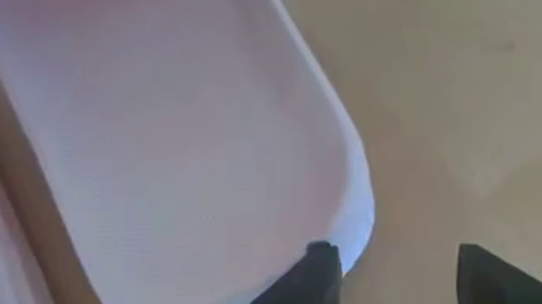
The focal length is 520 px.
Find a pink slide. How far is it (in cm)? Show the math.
Pixel: (149, 115)
Endpoints: (31, 141), (284, 10)
Size in the image = sqrt((284 - 31)**2 + (141 - 10)**2) = 285 px
Physical size ~ 9.0 cm
Distance = focal length * physical size / size in the image = 520 * 9.0 / 285 = 16.4 cm
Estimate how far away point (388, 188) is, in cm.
15.1
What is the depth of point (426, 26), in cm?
17.6
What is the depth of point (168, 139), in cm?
15.8
